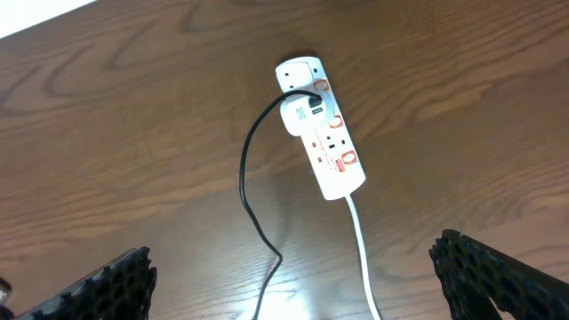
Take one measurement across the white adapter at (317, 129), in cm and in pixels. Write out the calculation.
Physical size ≈ 20.8 cm
Endpoints: (289, 59), (344, 196)
Size in the image = √((344 - 289)² + (196 - 59)²) = 148 px
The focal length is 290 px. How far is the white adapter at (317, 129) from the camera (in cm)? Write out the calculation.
Depth = focal length × physical size / size in the image = 290 × 20.8 / 148 = 40.8 cm
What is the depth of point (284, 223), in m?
0.435
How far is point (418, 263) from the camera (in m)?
0.424
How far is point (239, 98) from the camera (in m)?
0.441
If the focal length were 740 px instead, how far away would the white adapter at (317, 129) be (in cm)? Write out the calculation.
Depth = focal length × physical size / size in the image = 740 × 20.8 / 148 = 104.0 cm
